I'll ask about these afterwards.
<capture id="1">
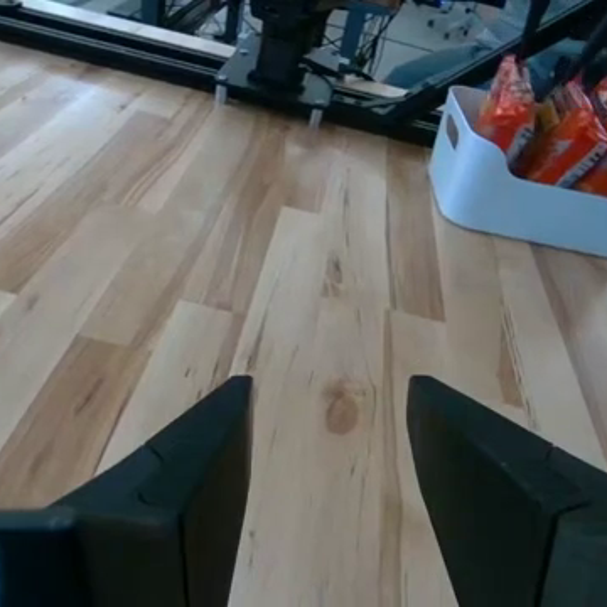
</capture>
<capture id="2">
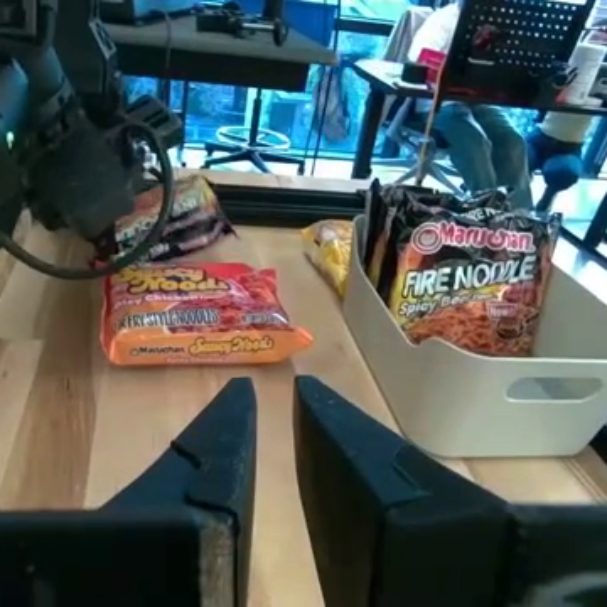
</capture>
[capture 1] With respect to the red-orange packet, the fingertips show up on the left side of the frame.
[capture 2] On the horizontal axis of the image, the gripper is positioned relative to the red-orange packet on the right.
